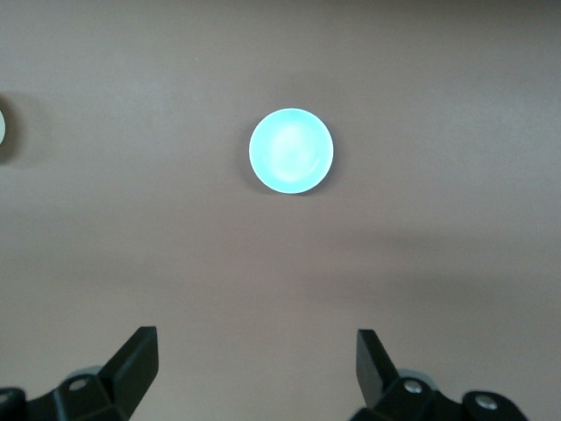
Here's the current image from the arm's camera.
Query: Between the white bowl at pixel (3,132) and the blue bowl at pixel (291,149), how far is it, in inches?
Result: That's roughly 17.8 inches.
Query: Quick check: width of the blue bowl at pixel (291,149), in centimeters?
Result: About 12.6 centimeters, judging by the image.
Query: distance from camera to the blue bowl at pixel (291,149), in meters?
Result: Maybe 0.522 meters.
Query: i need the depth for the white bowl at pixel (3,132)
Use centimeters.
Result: The camera is 52.6 centimeters from the white bowl at pixel (3,132).
